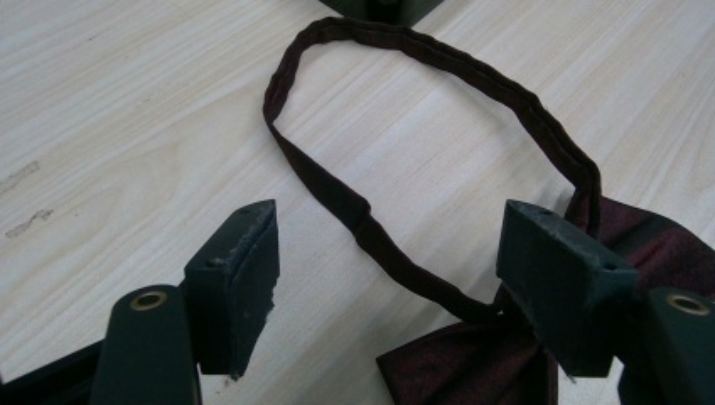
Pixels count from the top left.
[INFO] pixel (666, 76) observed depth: 18.8 cm.
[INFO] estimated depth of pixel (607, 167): 16.5 cm.
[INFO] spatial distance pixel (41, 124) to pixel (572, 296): 22.4 cm.
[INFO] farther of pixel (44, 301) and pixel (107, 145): Pixel (107, 145).
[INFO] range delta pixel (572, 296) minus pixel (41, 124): -9.9 cm.
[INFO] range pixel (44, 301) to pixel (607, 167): 24.0 cm.
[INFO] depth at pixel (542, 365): 11.7 cm.
